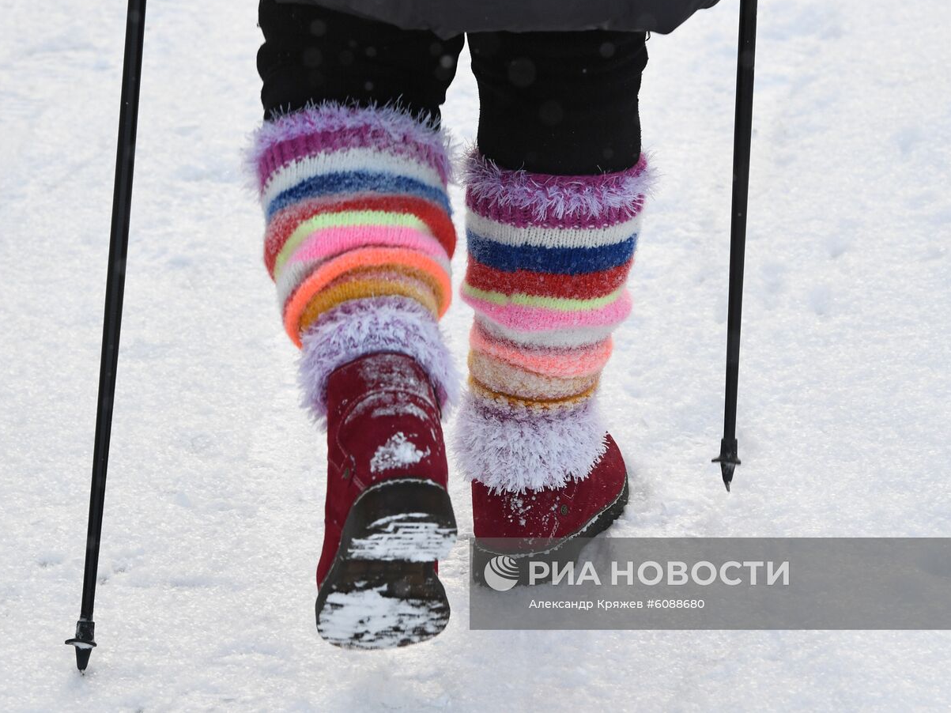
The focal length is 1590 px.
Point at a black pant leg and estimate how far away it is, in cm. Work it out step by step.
Position in the image: (349, 60)
Endpoints: (258, 49), (453, 75)
Apparent size = √((453 − 258)² + (75 − 49)²) = 197 px
True size ≈ 16.1 cm
Distance from the camera = focal length × true size / apparent size = 1590 × 16.1 / 197 = 129.9 cm
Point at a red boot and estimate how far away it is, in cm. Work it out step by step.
Position in the image: (383, 507)
Endpoints: (380, 646), (386, 352)
Apparent size = √((386 − 380)² + (646 − 352)²) = 294 px
True size ≈ 22.2 cm
Distance from the camera = focal length × true size / apparent size = 1590 × 22.2 / 294 = 120.1 cm
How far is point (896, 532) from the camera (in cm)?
162.9
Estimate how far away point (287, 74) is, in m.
1.30
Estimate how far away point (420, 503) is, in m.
1.18
